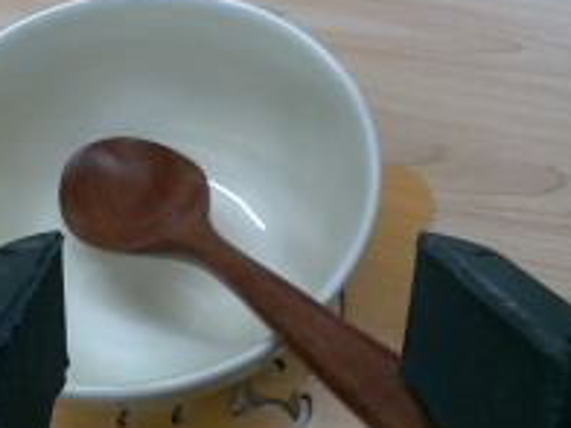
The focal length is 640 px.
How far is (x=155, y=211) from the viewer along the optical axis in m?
0.175

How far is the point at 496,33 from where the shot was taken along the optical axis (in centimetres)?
28.0

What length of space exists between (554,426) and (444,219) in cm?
15.9

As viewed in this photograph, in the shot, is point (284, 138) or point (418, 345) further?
point (284, 138)

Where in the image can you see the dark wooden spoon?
(208, 243)

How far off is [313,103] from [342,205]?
1.25 inches

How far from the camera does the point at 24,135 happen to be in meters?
0.185

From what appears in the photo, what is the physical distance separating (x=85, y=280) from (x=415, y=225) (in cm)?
11.3

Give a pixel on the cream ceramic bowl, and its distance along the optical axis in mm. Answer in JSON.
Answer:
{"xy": [126, 80], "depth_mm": 197}

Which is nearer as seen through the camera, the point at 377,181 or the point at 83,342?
the point at 377,181

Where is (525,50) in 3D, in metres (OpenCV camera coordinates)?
(0.095, -0.065, 0.275)

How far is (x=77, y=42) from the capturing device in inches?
7.23

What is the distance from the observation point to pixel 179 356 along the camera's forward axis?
194 millimetres

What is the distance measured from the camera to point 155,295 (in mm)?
206

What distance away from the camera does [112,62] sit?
192mm

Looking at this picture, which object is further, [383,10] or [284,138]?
[383,10]

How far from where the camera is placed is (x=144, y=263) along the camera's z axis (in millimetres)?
212

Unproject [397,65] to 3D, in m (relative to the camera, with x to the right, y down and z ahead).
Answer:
(0.044, -0.060, 0.267)

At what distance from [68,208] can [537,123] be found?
0.177 metres
